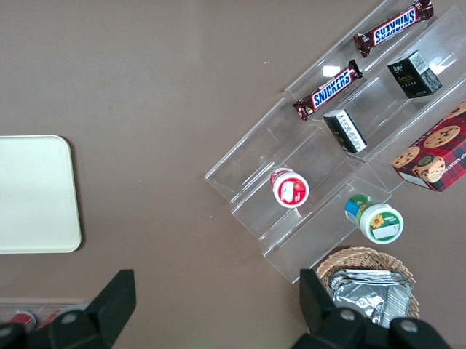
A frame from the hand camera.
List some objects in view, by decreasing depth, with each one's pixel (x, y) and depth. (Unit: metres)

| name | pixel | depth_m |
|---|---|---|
| wicker basket | [352, 257] | 0.624 |
| clear acrylic organizer | [292, 241] | 0.539 |
| chocolate candy bar | [309, 105] | 0.501 |
| chocolate candy bar | [343, 127] | 0.420 |
| white red-lidded container | [290, 189] | 0.416 |
| white green-lidded jar | [381, 223] | 0.371 |

